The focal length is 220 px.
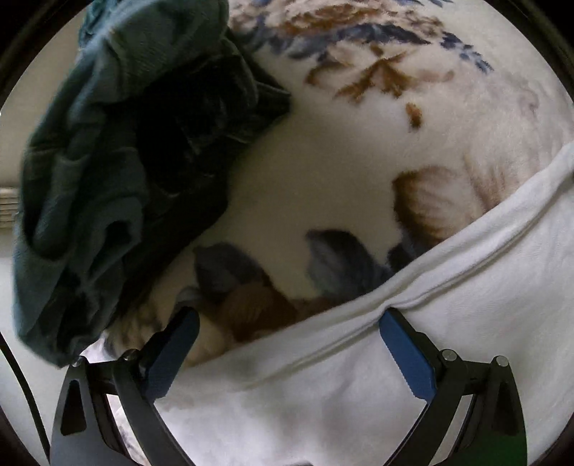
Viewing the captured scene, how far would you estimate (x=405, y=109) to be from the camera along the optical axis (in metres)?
0.105

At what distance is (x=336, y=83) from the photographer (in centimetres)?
12.0

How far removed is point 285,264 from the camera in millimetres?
130

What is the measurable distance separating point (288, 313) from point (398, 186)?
0.098 meters

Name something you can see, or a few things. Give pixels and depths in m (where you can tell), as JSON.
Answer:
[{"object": "crumpled dark teal garment", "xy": [118, 161]}, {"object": "floral fleece blanket", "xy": [341, 161], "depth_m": 0.121}]

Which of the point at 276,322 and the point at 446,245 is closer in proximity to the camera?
the point at 446,245

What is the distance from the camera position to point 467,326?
8.5 cm

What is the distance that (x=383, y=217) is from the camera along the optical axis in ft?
0.371

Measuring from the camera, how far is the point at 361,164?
0.384 ft

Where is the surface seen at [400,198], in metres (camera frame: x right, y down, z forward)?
(0.064, -0.025, 0.110)

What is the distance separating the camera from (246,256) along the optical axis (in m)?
0.137

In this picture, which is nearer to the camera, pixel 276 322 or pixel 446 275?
pixel 446 275

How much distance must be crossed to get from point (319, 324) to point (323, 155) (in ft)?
0.323

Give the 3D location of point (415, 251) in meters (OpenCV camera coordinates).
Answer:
(0.072, 0.005, 0.108)

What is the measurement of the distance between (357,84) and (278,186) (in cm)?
9.2

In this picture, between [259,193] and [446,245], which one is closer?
[446,245]

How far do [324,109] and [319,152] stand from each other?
0.033 metres

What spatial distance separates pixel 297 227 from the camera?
0.128 m
